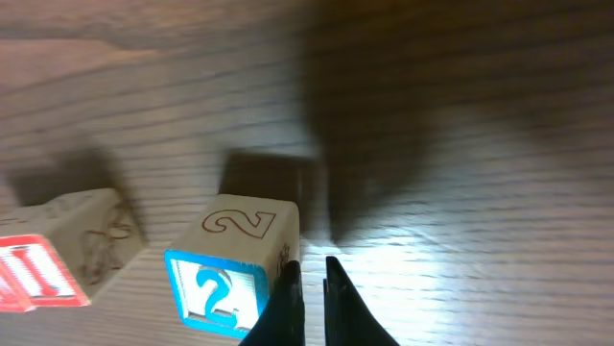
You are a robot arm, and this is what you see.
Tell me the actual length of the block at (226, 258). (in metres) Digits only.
0.044
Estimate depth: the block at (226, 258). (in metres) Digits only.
0.078
